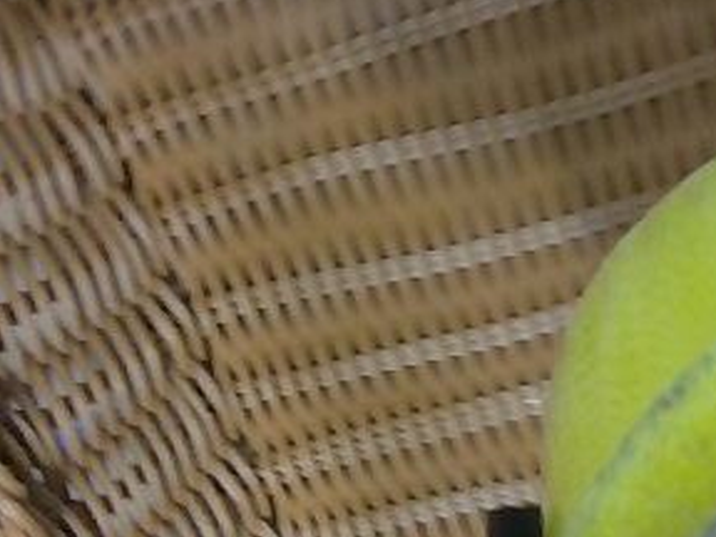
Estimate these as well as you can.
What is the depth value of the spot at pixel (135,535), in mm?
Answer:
Close to 254 millimeters.
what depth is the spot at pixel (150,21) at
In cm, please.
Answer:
25.3 centimeters.
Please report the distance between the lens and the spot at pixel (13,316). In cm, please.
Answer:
24.2 centimeters, roughly.
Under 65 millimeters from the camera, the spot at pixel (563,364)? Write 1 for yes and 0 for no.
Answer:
0
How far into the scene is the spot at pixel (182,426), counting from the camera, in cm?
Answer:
It's roughly 27.0 centimeters from the lens.
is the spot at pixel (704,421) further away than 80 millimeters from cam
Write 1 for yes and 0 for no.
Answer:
1
